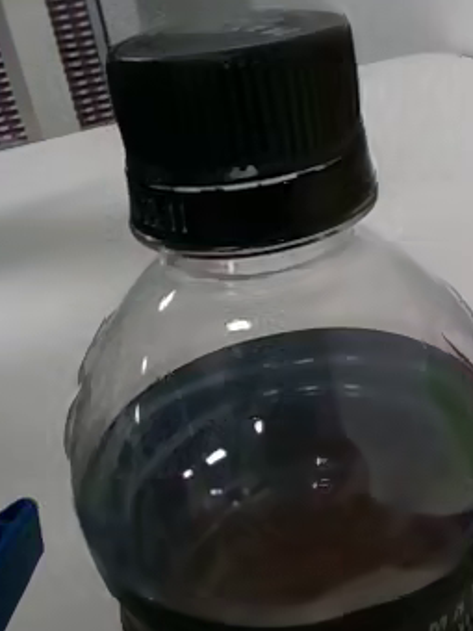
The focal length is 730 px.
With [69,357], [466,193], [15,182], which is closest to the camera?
[69,357]

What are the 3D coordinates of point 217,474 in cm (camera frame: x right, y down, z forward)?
(-0.2, 2.0, 9.3)

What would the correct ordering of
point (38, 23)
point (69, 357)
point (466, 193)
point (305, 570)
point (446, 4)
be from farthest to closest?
point (38, 23)
point (446, 4)
point (466, 193)
point (69, 357)
point (305, 570)

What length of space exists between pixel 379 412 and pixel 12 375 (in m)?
0.318

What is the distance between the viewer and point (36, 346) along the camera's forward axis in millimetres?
406

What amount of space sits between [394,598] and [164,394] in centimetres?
3.9

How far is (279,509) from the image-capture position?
90mm

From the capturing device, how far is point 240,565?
0.091 metres

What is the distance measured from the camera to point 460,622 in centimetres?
9.8

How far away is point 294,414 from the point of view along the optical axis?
9.3 cm

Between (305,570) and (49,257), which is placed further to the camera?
(49,257)

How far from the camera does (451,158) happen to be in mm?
554

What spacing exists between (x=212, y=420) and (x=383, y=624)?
3.3 cm

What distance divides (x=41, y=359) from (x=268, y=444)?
0.318 meters

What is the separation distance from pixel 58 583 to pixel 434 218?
0.320m

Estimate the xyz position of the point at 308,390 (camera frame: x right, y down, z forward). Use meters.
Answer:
(0.009, 0.010, 0.094)

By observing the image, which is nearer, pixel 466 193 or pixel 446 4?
pixel 466 193

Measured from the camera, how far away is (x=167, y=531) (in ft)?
0.307

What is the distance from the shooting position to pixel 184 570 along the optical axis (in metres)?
0.093

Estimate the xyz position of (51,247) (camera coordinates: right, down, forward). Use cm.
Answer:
(-12.9, -4.8, 52.7)

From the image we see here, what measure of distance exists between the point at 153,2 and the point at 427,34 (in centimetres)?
149.7

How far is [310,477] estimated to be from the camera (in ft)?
0.298

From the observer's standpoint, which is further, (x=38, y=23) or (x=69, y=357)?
(x=38, y=23)
